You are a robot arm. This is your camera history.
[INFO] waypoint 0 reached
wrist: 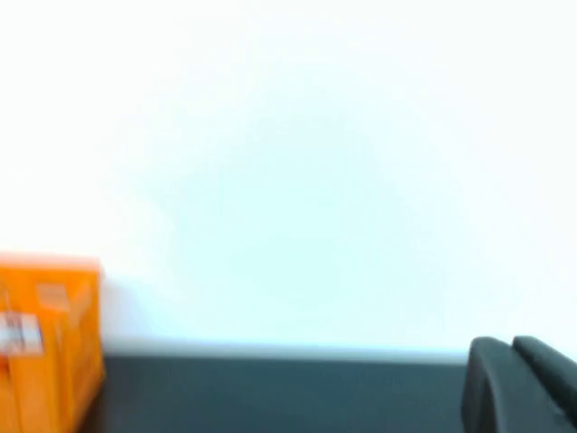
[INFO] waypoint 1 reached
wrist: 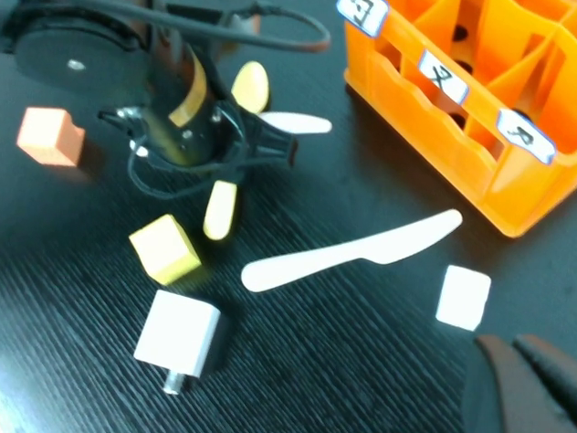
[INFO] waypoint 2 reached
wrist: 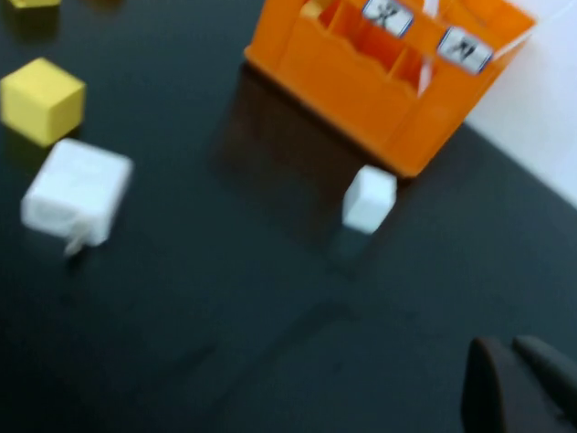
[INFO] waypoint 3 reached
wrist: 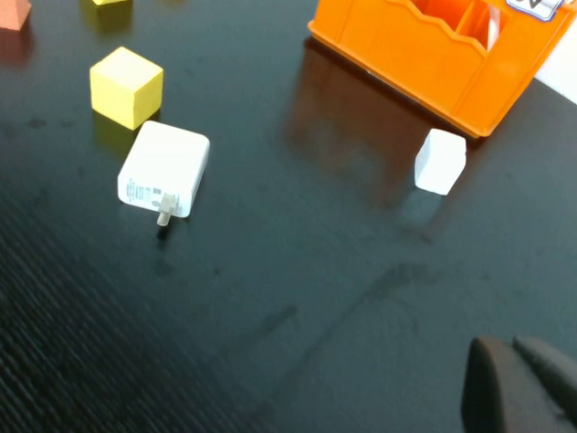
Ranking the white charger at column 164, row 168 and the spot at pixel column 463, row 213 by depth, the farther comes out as the spot at pixel column 463, row 213.
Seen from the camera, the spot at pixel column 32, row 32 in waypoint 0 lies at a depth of 51.5 cm.
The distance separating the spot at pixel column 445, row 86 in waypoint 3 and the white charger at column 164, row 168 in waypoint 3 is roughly 25.6 cm.
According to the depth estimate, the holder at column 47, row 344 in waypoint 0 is 43.7 cm from the camera.
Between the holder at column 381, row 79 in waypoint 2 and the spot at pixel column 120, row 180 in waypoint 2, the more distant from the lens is the holder at column 381, row 79 in waypoint 2.
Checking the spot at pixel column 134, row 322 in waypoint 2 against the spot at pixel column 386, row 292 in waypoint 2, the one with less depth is the spot at pixel column 134, row 322 in waypoint 2.
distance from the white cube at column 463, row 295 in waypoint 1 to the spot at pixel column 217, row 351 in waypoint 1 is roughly 18.3 cm
